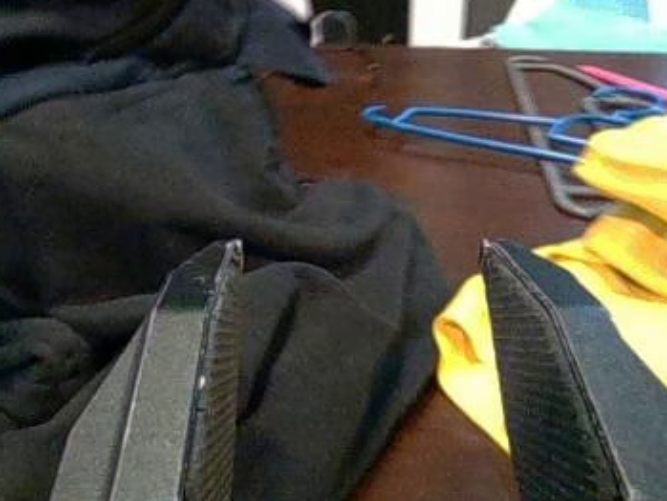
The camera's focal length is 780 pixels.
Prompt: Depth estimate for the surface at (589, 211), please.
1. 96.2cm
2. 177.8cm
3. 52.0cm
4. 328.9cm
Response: 3. 52.0cm

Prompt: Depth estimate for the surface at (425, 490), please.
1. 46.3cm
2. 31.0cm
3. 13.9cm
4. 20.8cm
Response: 2. 31.0cm

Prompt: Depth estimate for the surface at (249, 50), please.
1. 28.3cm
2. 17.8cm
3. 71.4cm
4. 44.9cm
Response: 4. 44.9cm

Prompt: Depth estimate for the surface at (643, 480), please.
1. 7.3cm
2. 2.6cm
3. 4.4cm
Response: 1. 7.3cm

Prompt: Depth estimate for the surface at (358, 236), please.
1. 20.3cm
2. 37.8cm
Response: 2. 37.8cm

